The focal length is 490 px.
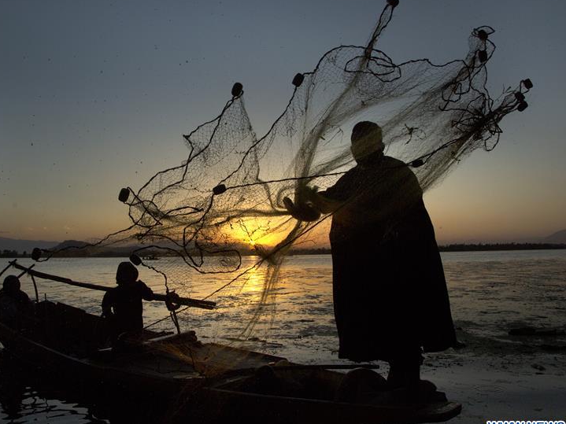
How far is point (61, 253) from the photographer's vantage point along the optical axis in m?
6.05

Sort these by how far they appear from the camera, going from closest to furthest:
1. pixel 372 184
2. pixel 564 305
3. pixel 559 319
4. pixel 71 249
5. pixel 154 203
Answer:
1. pixel 372 184
2. pixel 154 203
3. pixel 71 249
4. pixel 559 319
5. pixel 564 305

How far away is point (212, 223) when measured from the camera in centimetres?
471

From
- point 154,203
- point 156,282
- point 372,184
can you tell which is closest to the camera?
point 372,184

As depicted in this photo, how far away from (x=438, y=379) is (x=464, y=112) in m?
4.82

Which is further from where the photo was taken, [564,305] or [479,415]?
[564,305]

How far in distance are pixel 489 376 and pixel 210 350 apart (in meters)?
4.41

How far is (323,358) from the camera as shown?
30.0ft

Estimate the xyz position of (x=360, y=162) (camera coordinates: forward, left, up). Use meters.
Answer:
(4.23, -0.66, 0.43)

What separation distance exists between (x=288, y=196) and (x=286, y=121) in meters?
0.67

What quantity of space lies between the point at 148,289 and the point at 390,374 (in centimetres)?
413

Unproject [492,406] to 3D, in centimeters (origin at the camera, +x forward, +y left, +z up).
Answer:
(643, -268, -249)

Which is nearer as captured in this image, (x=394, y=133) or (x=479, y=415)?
(x=394, y=133)

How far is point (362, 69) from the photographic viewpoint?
4.24 meters

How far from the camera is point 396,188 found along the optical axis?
412 cm

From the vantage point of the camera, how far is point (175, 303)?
6002mm

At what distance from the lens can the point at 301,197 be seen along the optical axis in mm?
4252

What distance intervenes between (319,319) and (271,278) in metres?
9.63

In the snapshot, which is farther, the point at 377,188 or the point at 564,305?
the point at 564,305

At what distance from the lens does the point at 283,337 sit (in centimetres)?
1133

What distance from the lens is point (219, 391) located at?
16.5ft

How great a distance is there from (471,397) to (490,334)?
16.6 ft

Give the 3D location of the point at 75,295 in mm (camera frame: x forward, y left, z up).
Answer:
(23915, 10431, -4185)
